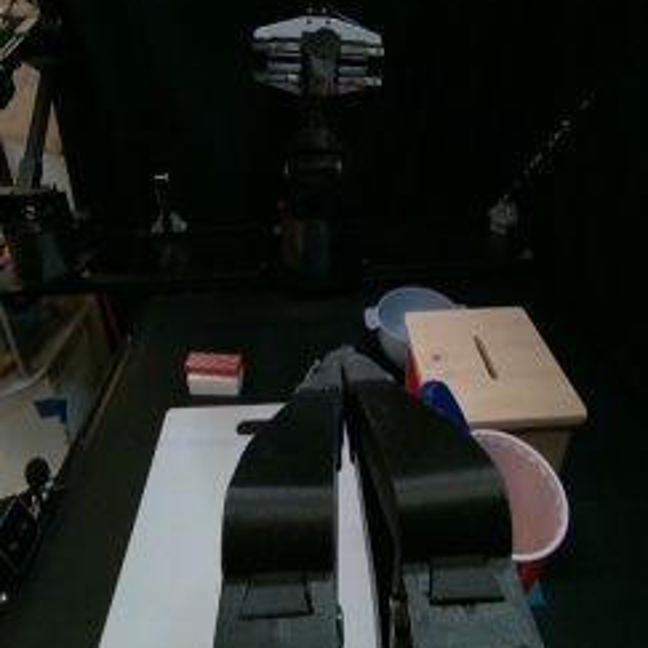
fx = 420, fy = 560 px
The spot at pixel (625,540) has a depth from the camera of 43 centimeters.
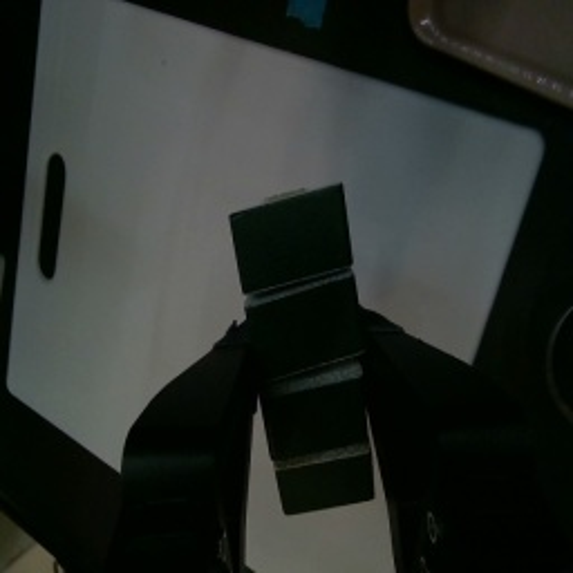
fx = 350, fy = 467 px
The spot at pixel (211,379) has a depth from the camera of 9 centimeters.
